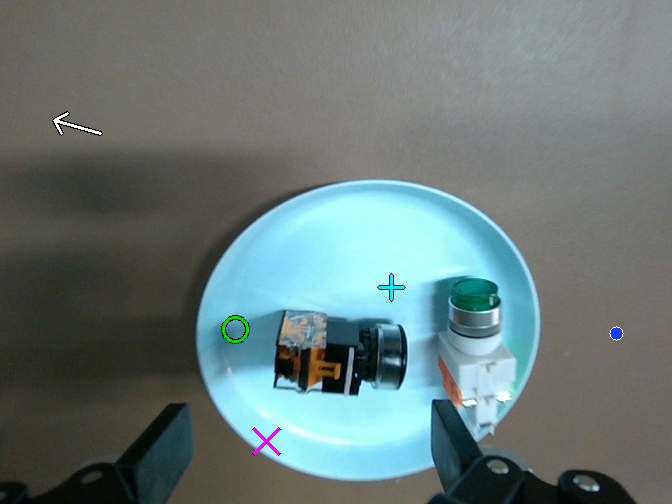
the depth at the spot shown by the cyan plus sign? around 223 mm
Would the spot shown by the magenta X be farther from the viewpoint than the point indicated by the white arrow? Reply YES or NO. YES
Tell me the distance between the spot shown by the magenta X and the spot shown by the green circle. around 74 mm
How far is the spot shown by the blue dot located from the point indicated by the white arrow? around 328 mm
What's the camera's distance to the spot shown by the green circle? around 224 mm
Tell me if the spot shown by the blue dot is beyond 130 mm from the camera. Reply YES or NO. YES
